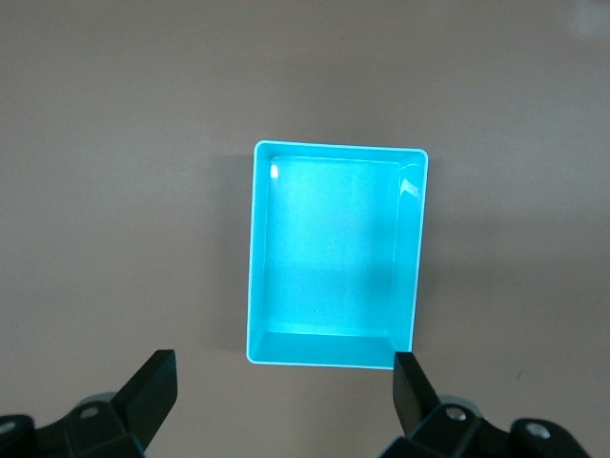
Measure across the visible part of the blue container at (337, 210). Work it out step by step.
Real size: about 24.8 cm
Edges: (251, 251), (418, 259)
Size in the image = sqrt((418 - 251)^2 + (259 - 251)^2) = 167 px
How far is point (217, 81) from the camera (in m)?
0.596
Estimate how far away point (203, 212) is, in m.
0.617
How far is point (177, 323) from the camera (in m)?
0.635
